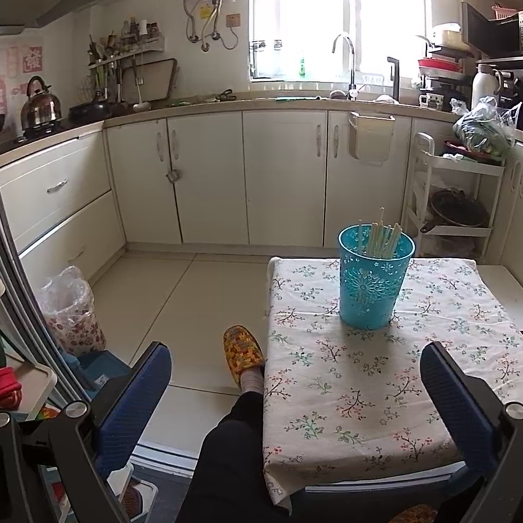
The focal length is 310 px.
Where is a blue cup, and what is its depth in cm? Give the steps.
Pixel: (370, 281)
Endpoints: (339, 274), (401, 284)
Span in pixels = √((401 − 339)² + (284 − 274)²) = 63 px
Real span ≈ 10.8 cm
Distance from the camera = focal length × real span / span in pixels = 310 × 10.8 / 63 = 53.1 cm
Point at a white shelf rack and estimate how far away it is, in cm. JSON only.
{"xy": [423, 161], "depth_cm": 113.0}
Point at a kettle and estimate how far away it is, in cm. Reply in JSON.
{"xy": [48, 110], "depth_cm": 103.5}
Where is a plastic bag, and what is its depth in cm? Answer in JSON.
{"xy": [65, 299], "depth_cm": 85.3}
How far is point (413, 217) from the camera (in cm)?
127.6
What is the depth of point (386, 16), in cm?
141.2
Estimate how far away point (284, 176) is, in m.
1.384
